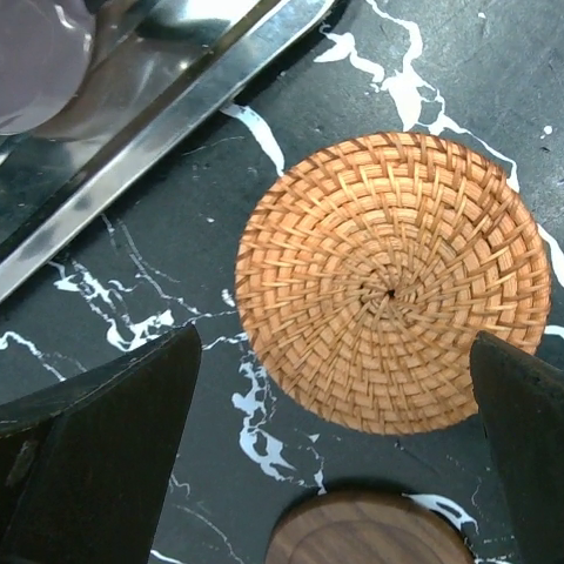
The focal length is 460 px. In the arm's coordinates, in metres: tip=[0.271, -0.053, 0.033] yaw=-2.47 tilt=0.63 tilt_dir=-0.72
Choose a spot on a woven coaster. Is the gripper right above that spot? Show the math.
Woven coaster: at (391, 282)
Spot straight below the gripper: (338, 328)
Gap right in the image: about 0.019 m
Gap up in the image: about 0.017 m
Image right, in the arm's axes = (cos(yaw), sin(yaw)) = (cos(-2.47), sin(-2.47)) = (-0.783, -0.622)
Image up, in the arm's axes = (-sin(yaw), cos(yaw)) = (0.622, -0.783)
Move = gap right * image right + gap up * image up = 0.019 * (-0.783, -0.622) + 0.017 * (0.622, -0.783) = (-0.004, -0.025) m
Target = tip + move = (0.271, -0.053) + (-0.004, -0.025) = (0.267, -0.078) m
Length of the move = sqrt((-0.004)^2 + (-0.025)^2) = 0.025 m
Lined up (within 0.02 m)? 0.025 >= 0.02, so no
